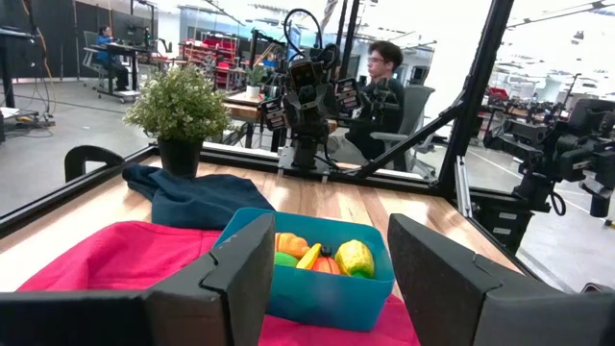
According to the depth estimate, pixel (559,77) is 461 cm from the camera.
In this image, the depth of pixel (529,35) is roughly 464 cm.
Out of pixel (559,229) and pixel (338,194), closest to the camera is pixel (338,194).
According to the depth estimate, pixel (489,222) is 81 cm from the camera.
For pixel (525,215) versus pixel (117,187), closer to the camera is pixel (117,187).
